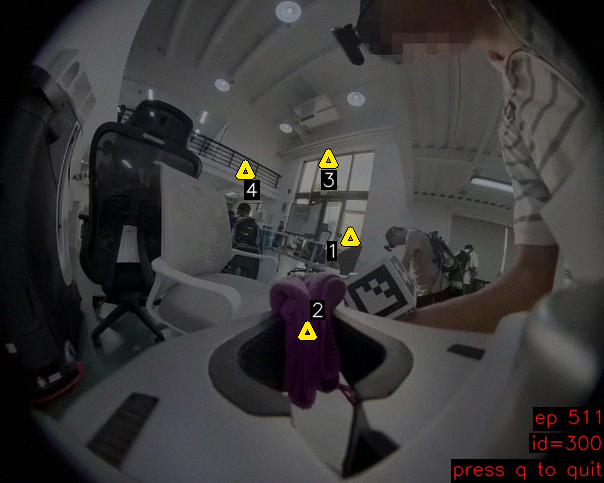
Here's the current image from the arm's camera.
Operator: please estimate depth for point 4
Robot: 5.3 m
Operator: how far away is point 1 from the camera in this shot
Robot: 4.6 m
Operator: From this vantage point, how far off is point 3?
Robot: 5.3 m
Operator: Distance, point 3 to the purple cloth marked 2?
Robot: 6.3 m
